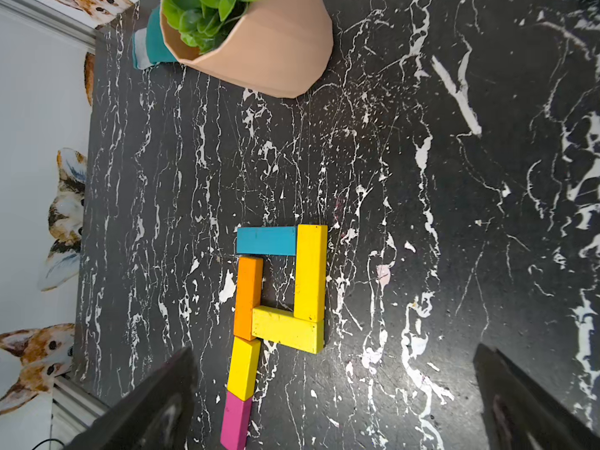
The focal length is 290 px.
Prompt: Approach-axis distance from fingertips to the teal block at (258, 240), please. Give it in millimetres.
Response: Something like 213 mm.

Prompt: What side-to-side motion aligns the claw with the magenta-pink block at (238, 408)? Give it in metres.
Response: It's 0.118 m left.

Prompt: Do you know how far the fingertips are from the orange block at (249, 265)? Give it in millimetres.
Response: About 264 mm straight-line.

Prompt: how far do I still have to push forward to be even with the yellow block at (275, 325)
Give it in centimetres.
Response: About 15.8 cm.

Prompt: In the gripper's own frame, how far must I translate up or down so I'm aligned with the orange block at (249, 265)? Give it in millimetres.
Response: The TCP, moving up or down in gripper coordinates to center on the orange block at (249, 265), needs to go 127 mm down.

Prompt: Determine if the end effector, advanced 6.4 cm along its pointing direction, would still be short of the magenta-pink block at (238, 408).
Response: yes

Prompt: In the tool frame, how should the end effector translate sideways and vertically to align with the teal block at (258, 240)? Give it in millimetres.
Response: The in-plane displacement from the gripper axis to the teal block at (258, 240) amounts to 96 mm left and 101 mm down.

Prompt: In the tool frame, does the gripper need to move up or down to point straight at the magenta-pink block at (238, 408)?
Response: Move down.

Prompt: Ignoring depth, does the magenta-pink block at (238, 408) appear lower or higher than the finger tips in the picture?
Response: In the picture, the magenta-pink block at (238, 408) appears lower than the finger tips.

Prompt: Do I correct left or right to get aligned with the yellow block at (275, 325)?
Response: For the yellow block at (275, 325), it's left.

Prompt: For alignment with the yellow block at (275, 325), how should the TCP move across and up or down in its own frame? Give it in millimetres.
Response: Move the gripper 71 mm left and 166 mm down.

